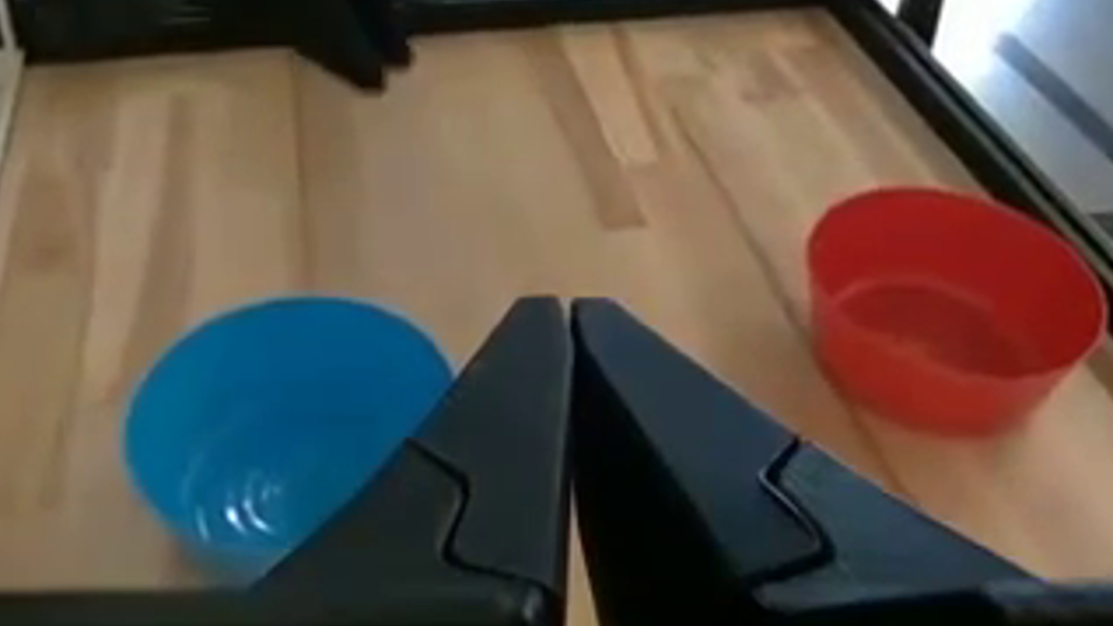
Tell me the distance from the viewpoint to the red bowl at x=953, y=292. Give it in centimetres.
About 52.2 cm
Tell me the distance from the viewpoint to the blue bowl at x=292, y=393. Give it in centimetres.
About 44.7 cm
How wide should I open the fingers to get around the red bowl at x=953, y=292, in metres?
About 0.115 m
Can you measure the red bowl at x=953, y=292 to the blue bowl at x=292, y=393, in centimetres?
About 30.2 cm
